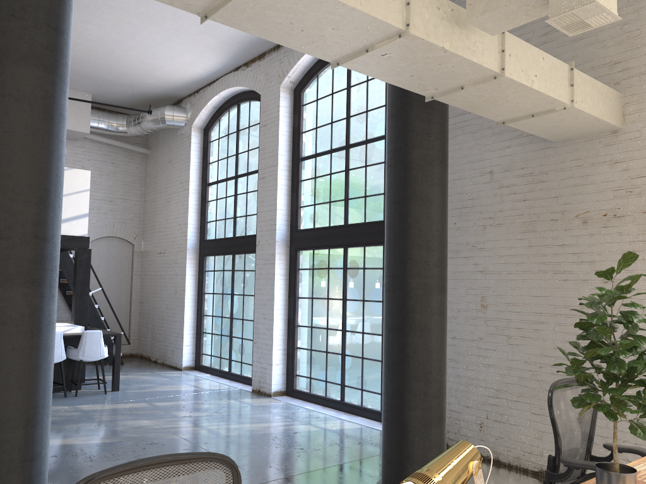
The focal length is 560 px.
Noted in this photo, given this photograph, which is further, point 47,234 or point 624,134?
point 624,134

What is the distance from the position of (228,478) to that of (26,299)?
140cm

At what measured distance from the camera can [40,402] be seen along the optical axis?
106 inches

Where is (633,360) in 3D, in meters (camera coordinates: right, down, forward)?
(1.38, 0.49, 2.48)

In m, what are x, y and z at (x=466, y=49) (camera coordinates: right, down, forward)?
(0.84, -1.18, 3.29)

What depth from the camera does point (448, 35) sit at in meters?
3.18

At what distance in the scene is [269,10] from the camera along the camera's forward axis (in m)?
2.77

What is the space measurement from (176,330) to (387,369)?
7214mm

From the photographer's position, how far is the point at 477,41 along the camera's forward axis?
3.36 metres

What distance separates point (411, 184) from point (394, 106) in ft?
2.29

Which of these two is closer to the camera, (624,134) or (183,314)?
(624,134)

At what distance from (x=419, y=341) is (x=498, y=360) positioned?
137 cm

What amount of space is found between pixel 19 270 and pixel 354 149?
5.60 meters

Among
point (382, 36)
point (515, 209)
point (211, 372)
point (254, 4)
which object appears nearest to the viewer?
point (254, 4)

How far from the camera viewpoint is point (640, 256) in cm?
446

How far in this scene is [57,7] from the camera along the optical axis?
9.17 feet

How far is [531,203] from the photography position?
522 centimetres

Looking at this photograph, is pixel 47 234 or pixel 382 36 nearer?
pixel 47 234

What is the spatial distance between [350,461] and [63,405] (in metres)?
4.28

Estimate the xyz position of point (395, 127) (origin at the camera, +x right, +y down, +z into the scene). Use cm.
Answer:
(60, -103, 467)

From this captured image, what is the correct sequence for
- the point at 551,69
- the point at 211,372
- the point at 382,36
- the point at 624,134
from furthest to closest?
the point at 211,372 → the point at 624,134 → the point at 551,69 → the point at 382,36

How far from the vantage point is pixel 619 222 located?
4598 mm

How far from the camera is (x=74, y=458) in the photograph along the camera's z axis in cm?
521
